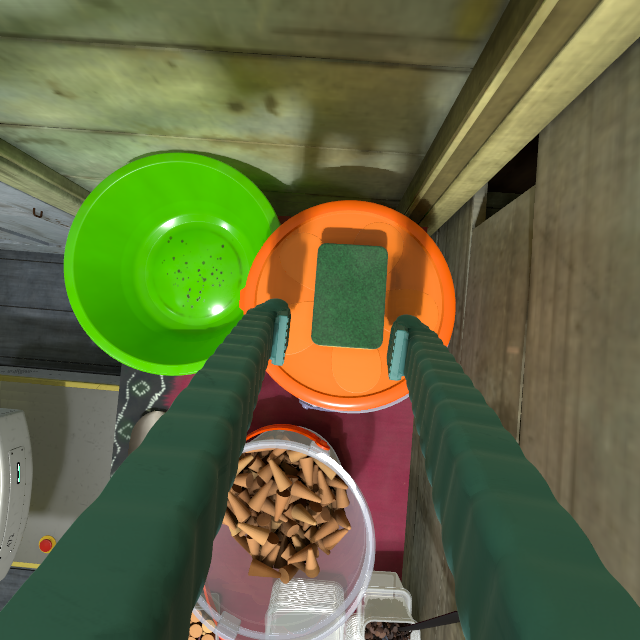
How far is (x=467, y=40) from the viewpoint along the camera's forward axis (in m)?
0.282

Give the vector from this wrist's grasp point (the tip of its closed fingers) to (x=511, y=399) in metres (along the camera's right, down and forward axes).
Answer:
(0.158, 0.058, 0.038)

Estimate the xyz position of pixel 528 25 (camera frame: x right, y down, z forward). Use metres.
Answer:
(0.122, -0.172, 0.220)

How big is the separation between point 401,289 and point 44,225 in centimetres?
99.8

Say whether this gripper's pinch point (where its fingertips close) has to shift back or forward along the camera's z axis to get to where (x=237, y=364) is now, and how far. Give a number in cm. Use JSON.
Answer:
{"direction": "back", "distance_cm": 14.2}

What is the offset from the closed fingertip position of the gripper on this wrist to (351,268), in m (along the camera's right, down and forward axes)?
(0.014, -0.061, 0.041)

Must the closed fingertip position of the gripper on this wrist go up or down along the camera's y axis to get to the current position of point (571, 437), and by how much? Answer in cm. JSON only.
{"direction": "down", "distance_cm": 6.6}

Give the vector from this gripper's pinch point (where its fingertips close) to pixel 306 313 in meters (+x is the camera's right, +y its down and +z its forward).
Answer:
(-0.029, -0.020, 0.073)

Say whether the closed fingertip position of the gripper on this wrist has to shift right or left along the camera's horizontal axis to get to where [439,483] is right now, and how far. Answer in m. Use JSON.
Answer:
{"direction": "right", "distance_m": 0.024}

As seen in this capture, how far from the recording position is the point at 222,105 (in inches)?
15.42

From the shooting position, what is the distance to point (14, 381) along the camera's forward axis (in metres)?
1.049

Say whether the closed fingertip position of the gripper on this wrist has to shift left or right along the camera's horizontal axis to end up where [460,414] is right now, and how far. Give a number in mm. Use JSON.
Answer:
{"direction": "right", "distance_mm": 36}

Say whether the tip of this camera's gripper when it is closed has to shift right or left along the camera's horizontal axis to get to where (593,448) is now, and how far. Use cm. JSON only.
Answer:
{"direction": "right", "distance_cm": 15.5}

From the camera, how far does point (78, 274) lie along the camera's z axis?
0.485 meters

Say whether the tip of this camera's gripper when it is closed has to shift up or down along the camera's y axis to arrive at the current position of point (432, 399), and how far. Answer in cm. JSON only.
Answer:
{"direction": "down", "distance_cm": 2.0}

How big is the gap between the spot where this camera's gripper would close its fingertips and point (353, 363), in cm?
7.4

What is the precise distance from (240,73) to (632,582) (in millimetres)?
455

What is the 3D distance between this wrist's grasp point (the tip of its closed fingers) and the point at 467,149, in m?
0.231

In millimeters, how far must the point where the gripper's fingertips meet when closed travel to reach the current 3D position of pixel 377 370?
84

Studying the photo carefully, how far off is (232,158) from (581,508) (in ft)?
1.710
